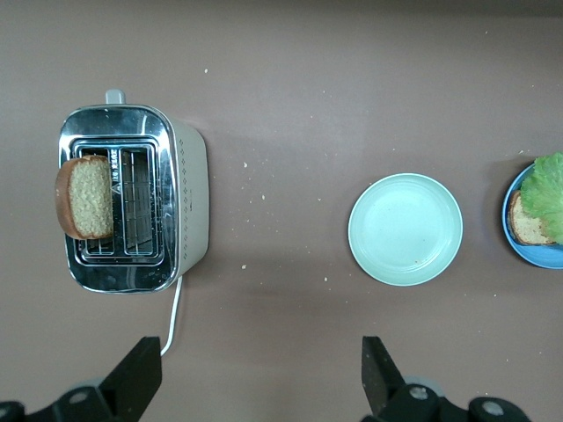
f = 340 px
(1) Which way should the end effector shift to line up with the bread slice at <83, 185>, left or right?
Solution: Hmm, left.
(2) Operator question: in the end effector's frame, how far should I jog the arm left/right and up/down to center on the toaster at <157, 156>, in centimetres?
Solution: The gripper should go 15.0 centimetres to the left and 11.3 centimetres up.
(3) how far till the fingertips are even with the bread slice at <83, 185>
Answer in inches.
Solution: Roughly 9.9 inches ahead of the tips.
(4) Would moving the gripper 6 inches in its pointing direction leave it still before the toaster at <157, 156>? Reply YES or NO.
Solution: YES
